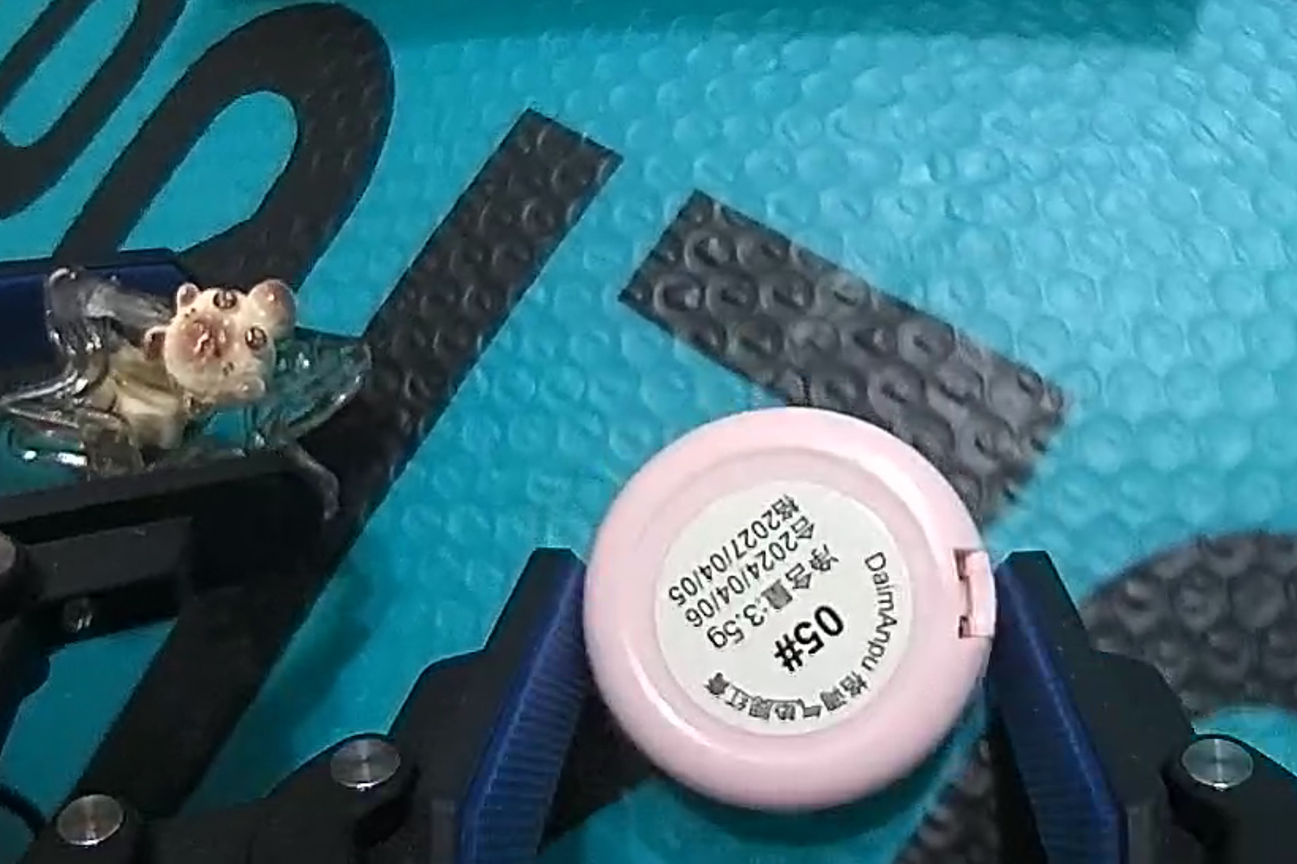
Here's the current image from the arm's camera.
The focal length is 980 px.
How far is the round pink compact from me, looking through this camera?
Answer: approximately 105 millimeters
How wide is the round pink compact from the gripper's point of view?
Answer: approximately 48 millimeters
